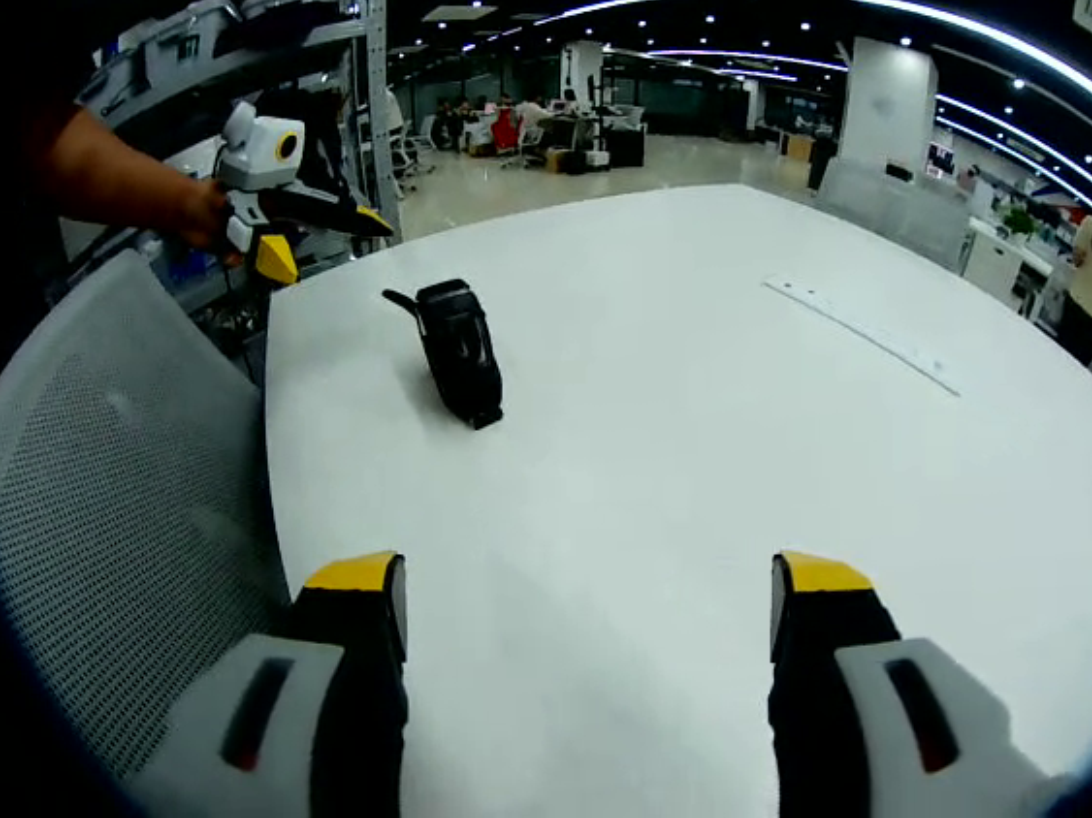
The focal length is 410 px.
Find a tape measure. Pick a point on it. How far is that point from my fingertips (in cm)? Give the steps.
Where the fingertips would meet: at (602, 553), depth ≈ 12.5 cm
Tape measure: at (458, 351), depth ≈ 28.0 cm
Ahead = object depth − fingertip depth = 28.0 − 12.5 = 15.5 cm
Right of the fingertips ≈ -9.7 cm
Down from the fingertips ≈ -7.2 cm
Total distance = √(ahead² + right² + down²) = √(15.5² + (-9.7)² + (-7.2)²) = 19.7 cm
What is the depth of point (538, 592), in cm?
19.4
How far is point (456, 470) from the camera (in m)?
0.259
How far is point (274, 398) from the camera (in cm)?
30.4
